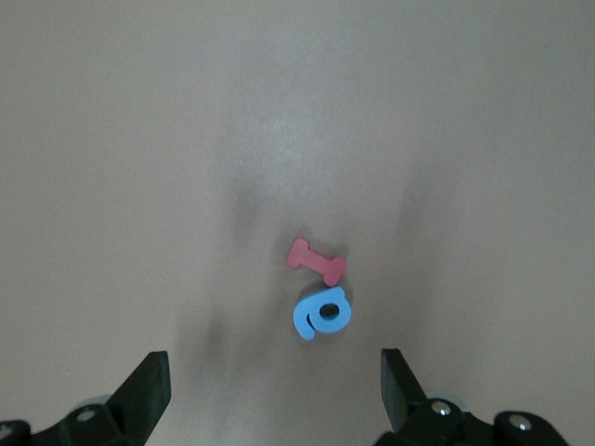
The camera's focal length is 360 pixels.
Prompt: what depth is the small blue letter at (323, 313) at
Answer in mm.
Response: about 211 millimetres

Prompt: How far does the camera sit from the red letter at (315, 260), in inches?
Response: about 8.0 inches

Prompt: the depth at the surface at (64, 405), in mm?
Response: about 217 millimetres

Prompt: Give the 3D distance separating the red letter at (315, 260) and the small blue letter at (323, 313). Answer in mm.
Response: about 33 millimetres

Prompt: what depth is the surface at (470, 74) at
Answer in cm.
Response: about 20.2 centimetres

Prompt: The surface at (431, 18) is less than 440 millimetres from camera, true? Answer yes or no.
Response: yes

